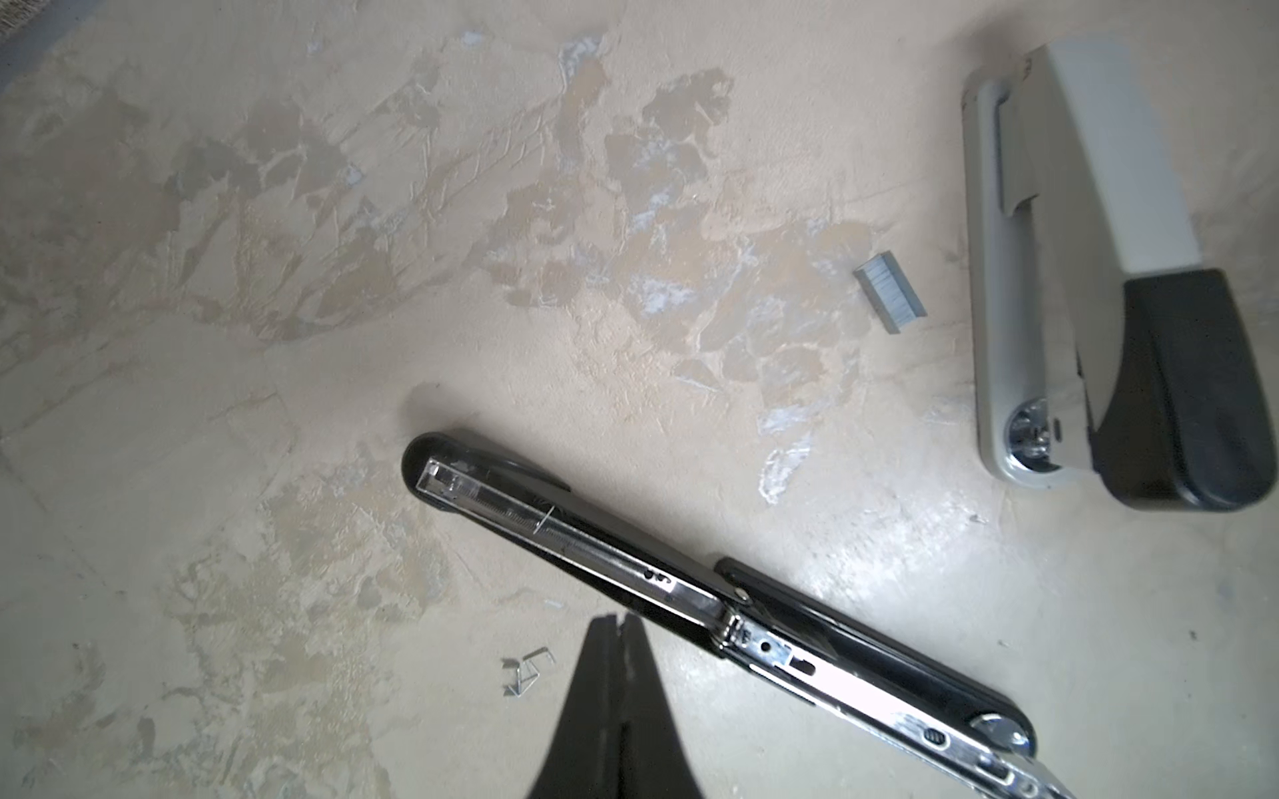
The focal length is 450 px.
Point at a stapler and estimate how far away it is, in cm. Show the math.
Pixel: (1116, 370)
Opposite edges: (1106, 39), (1130, 505)
Apparent size = √((1130 − 1106)² + (505 − 39)²) = 467 px
True size ≈ 14.0 cm
Distance = focal length × true size ÷ apparent size = 450 × 14.0 ÷ 467 = 13.5 cm
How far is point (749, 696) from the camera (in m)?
0.204
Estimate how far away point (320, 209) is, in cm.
20.2
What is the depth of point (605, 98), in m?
0.190
